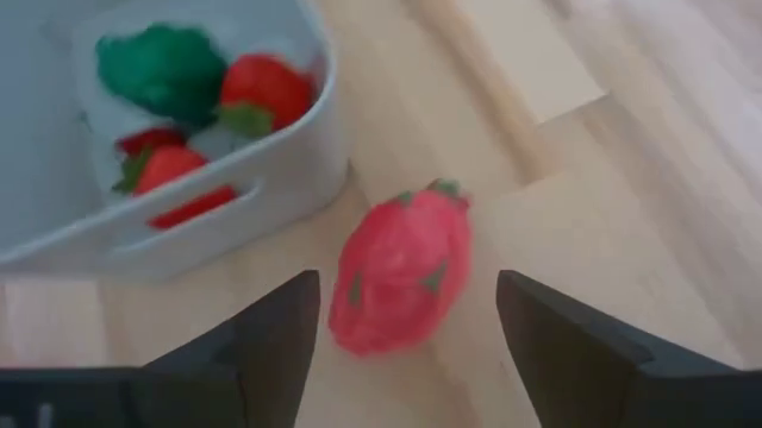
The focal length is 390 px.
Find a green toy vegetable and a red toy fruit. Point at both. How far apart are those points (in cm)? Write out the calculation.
Green toy vegetable: pixel (162, 67), depth ≈ 16.6 cm
Red toy fruit: pixel (406, 255), depth ≈ 13.2 cm
Difference across the image ≈ 12.9 cm
Depth difference = 16.6 − 13.2 = 3.4 cm
Total distance = √(difference across the image² + depth difference²) = √(12.9² + 3.4²) = 13.3 cm
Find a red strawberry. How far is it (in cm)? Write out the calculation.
Pixel: (266, 99)
Edges: (239, 132), (286, 63)
Size in the image = √((286 − 239)² + (132 − 63)²) = 83 px
Real size ≈ 3.9 cm
Distance = focal length × real size ÷ size in the image = 390 × 3.9 ÷ 83 = 18.3 cm
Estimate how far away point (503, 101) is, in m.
0.198
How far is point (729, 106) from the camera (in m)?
0.186
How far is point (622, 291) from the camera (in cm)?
16.5
